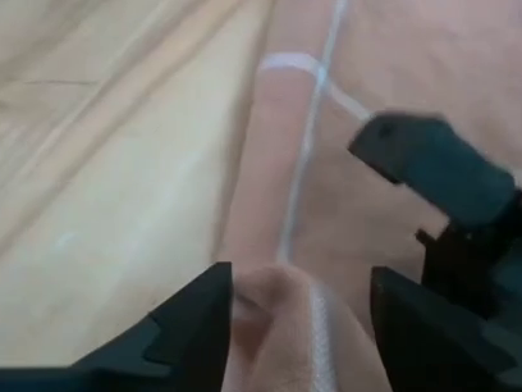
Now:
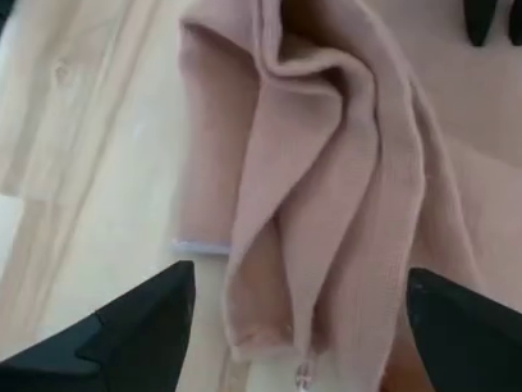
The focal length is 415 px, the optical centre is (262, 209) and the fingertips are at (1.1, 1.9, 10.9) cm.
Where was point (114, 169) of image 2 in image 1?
[8, 282]
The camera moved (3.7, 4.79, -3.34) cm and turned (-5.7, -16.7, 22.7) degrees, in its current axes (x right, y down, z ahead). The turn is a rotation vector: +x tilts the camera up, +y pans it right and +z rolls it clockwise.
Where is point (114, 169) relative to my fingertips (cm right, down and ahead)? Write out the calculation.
Same point in image 1: (8, 282)
Lens distortion: small
Without the rotation = (8, 282) rotated by (5.7, 16.7, -22.7) degrees = (186, 294)
Disparity in y = 294 − 169 = 125 px
Pixels from centre = 294 − 209 = 85 px
Depth = (focal length × move down − pixels from centre × move ahead) / disparity = (415 × 4.79 − 85 × (-3.34)) / 125 = (1987.85 − (-283.9)) / 125 = 2271.75 / 125 = 18.2 cm
Right of the camera = (x − centre x) × depth / focal length = (114 − 262) × 18.2 / 415 = -6.5 cm
Down from the camera = (y − centre y) × depth / focal length = (169 − 209) × 18.2 / 415 = -1.8 cm
From the fingertips = (right, down, depth) − fingertips = (-6.5, -1.8, 18.2) − (1.1, 1.9, 10.9) = (-7.6, -3.7, 7.3) cm
Between the fingers? no
